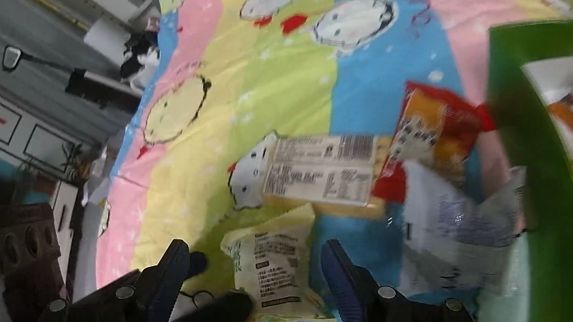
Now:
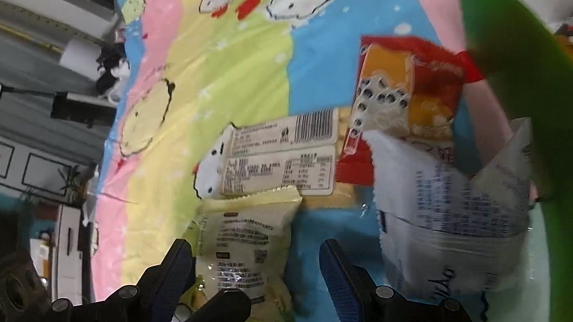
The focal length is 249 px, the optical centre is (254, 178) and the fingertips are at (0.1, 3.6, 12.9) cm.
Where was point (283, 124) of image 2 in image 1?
[328, 141]
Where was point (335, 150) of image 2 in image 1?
[372, 170]
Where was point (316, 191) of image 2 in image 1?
[353, 202]
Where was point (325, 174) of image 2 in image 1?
[362, 189]
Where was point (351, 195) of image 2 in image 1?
[382, 208]
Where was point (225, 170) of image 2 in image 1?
[268, 173]
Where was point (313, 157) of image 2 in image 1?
[353, 174]
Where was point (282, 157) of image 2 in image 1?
[325, 170]
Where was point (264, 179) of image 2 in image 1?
[307, 186]
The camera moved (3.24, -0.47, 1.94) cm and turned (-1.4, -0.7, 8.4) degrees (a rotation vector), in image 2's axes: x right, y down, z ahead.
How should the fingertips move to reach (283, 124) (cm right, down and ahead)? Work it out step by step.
Same point in image 1: (328, 141)
Lens distortion: small
With the camera's turn undone = (328, 141) rotated by (1.4, 0.7, -8.4) degrees = (325, 124)
Shift in x = 325 − 283 = 42 px
Pixels from centre = 325 − 254 = 71 px
Depth = (focal length × move right − pixels from centre × move ahead) / shift = (249 × 3.24 − 71 × 1.94) / 42 = (806.76 − 137.74) / 42 = 669.02 / 42 = 15.9 cm
Right of the camera = (x − centre x) × depth / focal length = (283 − 254) × 15.9 / 249 = 1.9 cm
Down from the camera = (y − centre y) × depth / focal length = (124 − 178) × 15.9 / 249 = -3.4 cm
Offset = (right, down, depth) − fingertips = (1.9, -3.4, 15.9) − (0.1, 3.6, 12.9) = (1.8, -7.0, 3.0) cm
Is that point where the fingertips would close? no
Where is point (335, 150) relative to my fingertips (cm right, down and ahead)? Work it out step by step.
Same point in image 1: (372, 170)
Lens distortion: too large to triangulate
Estimated depth ≈ 12.2 cm
Right of the camera ≈ 4.1 cm
Down from the camera ≈ -1.5 cm
Offset = (right, down, depth) − fingertips = (4.1, -1.5, 12.2) − (0.1, 3.6, 12.9) = (4.0, -5.1, -0.7) cm
Is that point where the fingertips would close? no
